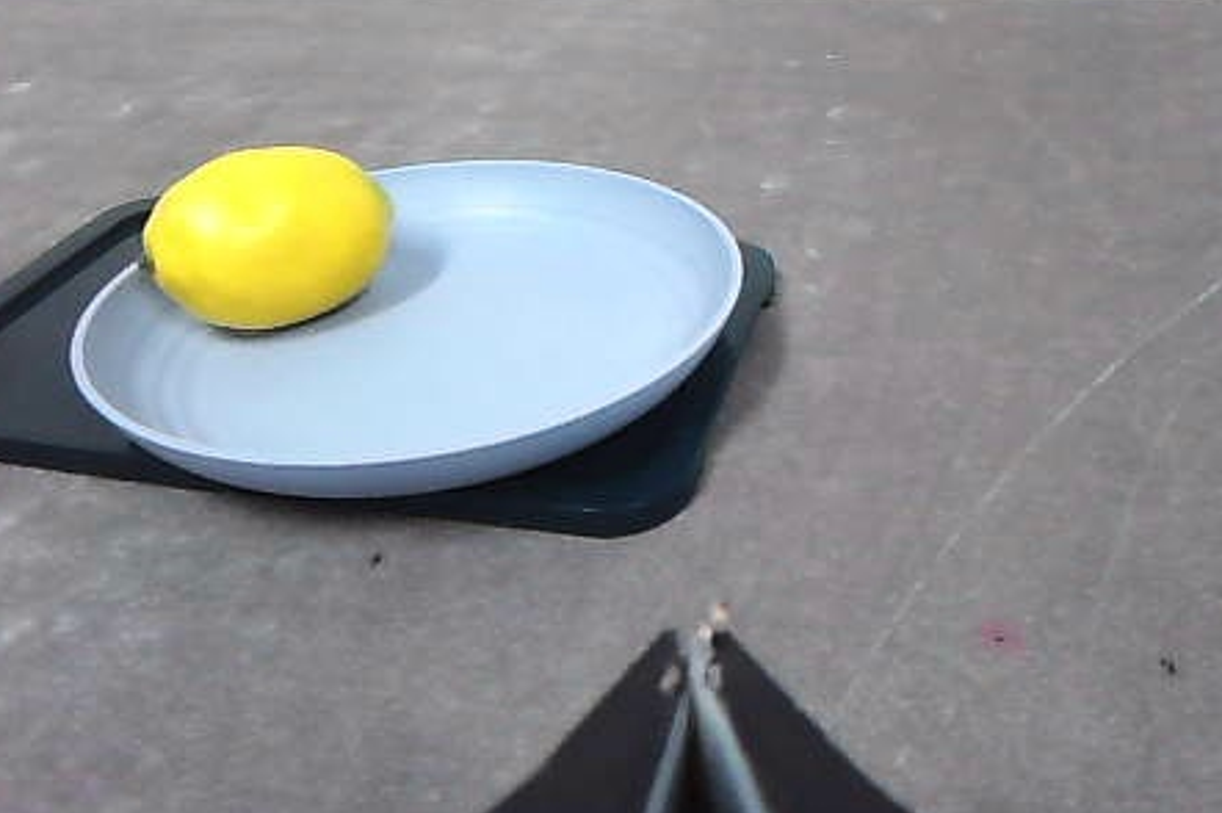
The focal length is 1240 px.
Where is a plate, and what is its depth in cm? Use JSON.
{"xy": [546, 300], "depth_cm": 41.9}
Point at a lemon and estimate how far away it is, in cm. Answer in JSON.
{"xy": [264, 239], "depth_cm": 37.8}
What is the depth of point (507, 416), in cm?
36.3
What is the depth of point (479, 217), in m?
0.462
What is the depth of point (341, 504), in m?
0.347
